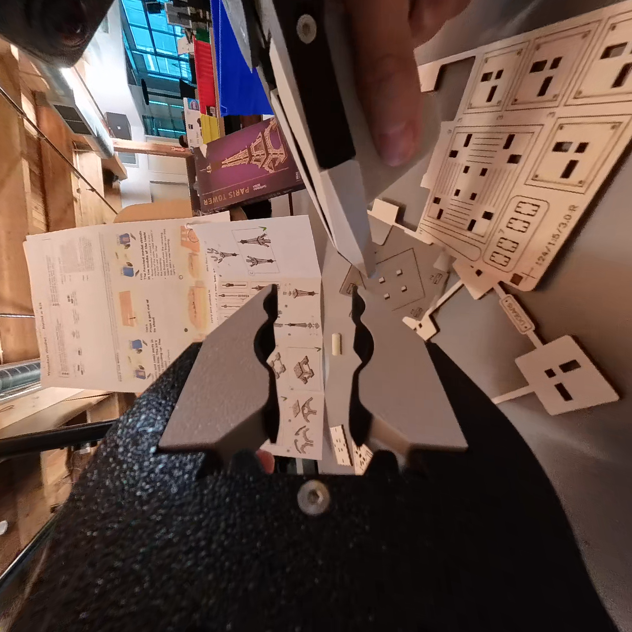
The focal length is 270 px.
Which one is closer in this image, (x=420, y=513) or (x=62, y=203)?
(x=420, y=513)

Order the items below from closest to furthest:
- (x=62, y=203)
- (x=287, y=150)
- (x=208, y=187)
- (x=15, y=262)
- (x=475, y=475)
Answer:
(x=475, y=475), (x=287, y=150), (x=208, y=187), (x=15, y=262), (x=62, y=203)

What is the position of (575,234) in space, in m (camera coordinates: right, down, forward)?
(0.098, -0.030, 0.100)

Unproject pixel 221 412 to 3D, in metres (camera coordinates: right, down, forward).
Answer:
(-0.025, 0.026, 0.070)

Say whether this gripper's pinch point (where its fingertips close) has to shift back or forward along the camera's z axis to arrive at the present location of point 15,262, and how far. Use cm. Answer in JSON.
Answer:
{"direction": "forward", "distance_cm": 311.9}

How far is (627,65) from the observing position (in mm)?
83

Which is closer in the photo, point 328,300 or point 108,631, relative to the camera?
point 108,631

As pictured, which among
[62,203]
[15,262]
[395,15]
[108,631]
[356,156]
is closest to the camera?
[108,631]

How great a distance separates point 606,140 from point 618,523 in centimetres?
13.3

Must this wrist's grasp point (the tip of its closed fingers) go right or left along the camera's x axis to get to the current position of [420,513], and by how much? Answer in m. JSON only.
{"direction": "right", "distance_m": 0.019}

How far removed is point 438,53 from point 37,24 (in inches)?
7.15

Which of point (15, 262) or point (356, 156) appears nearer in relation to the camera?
point (356, 156)

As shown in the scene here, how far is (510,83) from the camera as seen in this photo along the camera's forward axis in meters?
0.114

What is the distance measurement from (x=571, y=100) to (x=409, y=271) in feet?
0.281

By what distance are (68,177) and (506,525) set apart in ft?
21.610

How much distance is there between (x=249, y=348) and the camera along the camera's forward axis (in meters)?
0.091

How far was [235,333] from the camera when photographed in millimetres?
98

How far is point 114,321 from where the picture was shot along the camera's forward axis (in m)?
0.458

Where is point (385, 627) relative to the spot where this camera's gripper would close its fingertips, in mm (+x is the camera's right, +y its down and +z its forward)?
(10, 58, -116)

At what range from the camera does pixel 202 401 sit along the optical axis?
73 mm

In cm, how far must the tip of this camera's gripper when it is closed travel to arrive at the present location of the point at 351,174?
6.5

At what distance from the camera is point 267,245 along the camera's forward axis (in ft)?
1.120

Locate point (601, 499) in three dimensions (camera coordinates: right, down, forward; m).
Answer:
(0.107, 0.068, 0.099)

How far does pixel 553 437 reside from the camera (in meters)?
0.113

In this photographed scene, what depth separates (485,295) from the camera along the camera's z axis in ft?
0.451

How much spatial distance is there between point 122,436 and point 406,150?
0.439ft

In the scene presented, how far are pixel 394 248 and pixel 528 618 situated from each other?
0.137 meters
